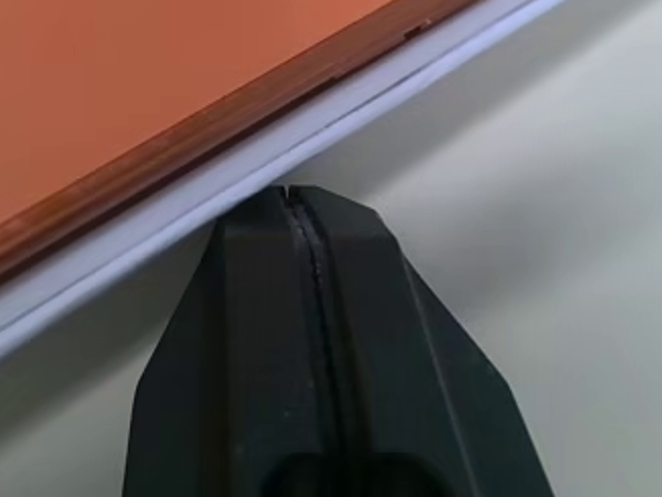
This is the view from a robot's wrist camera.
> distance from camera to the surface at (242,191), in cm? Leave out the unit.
8.3
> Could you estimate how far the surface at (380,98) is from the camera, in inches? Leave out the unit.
3.5
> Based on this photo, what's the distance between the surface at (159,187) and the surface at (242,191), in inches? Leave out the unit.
0.3
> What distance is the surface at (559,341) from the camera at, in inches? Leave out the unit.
4.6
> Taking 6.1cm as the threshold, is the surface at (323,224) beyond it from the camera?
yep
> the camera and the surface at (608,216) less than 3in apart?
nope
